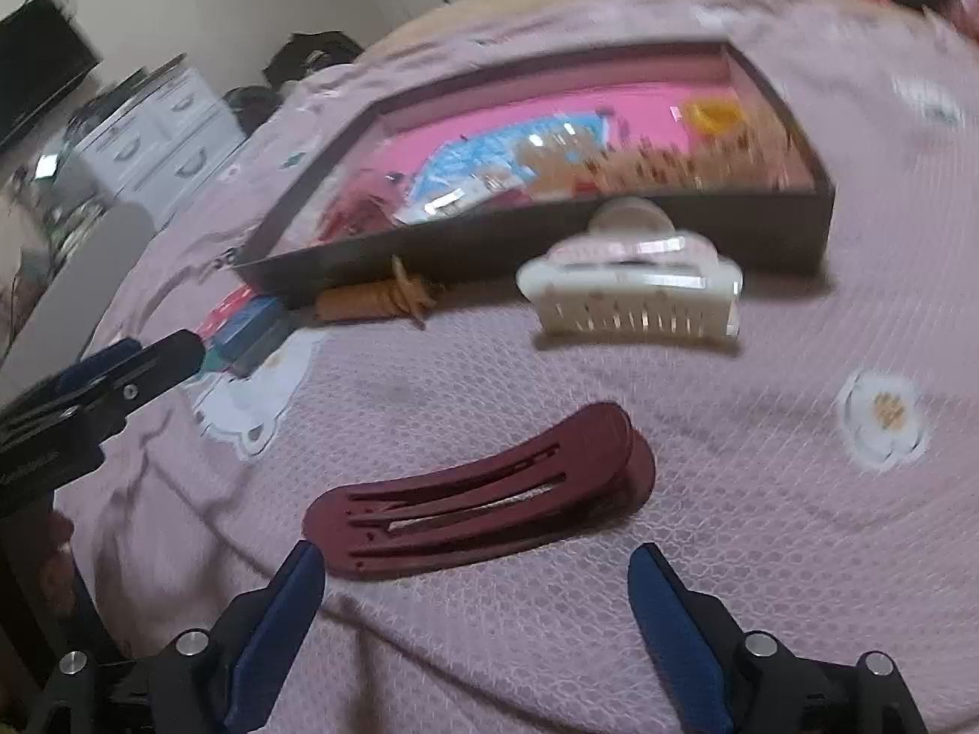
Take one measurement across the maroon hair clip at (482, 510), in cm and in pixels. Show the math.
Actual size ≈ 3.0 cm
Edges: (467, 462), (498, 556)
Size in pixels = √((498 - 467)² + (556 - 462)²) = 99 px
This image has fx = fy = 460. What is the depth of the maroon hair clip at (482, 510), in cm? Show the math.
Distance from the camera = focal length × actual size / size in pixels = 460 × 3.0 / 99 = 13.9 cm
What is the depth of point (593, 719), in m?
0.099
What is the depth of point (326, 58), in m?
1.550
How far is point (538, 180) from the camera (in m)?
0.196
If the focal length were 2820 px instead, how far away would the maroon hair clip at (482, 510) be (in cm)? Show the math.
Distance from the camera = focal length × actual size / size in pixels = 2820 × 3.0 / 99 = 85.5 cm
